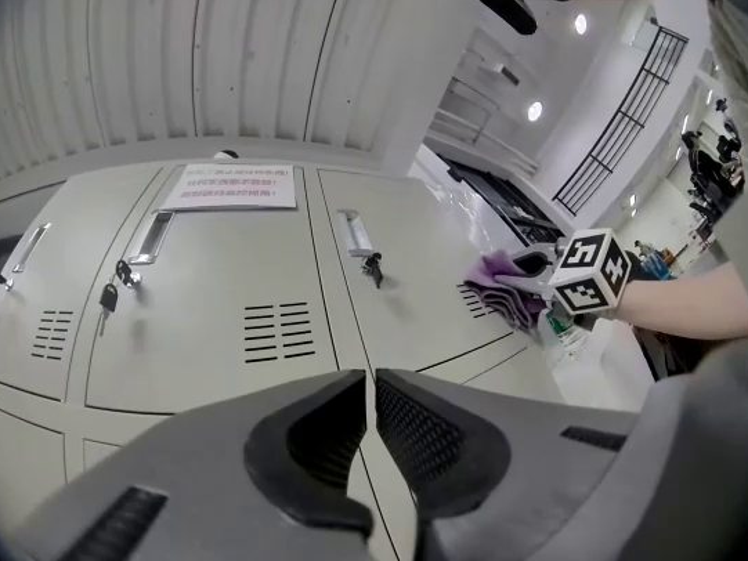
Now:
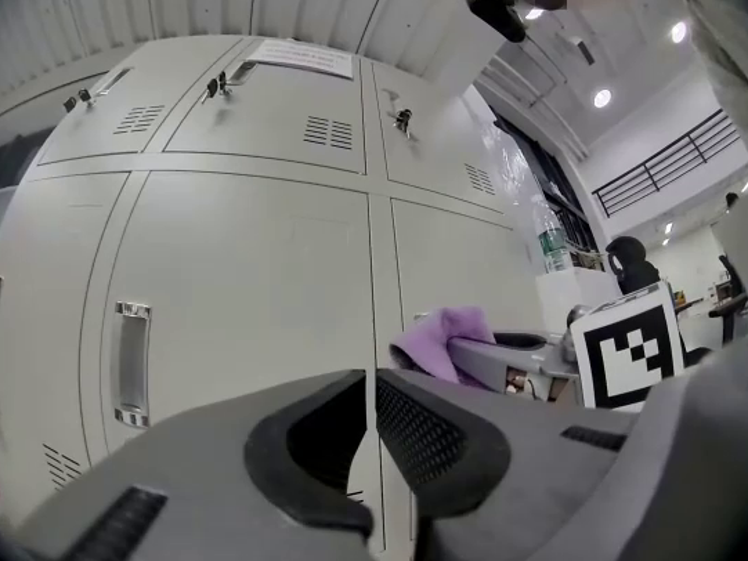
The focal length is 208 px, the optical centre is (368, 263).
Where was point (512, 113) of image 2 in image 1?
[459, 155]
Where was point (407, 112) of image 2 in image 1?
[375, 257]
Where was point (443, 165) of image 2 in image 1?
[434, 308]
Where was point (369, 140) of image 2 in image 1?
[335, 320]
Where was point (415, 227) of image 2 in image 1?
hidden
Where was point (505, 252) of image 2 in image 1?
[526, 386]
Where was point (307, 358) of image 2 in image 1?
out of view
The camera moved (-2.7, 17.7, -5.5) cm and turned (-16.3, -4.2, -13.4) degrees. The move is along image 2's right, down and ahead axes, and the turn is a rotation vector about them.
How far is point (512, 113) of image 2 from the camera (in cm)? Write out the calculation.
Match in image 1: (459, 155)
Lens distortion: too large to triangulate
Estimated depth ≈ 292.0 cm
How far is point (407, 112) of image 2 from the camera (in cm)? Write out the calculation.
Match in image 1: (375, 257)
Lens distortion: too large to triangulate
Estimated depth ≈ 30.1 cm
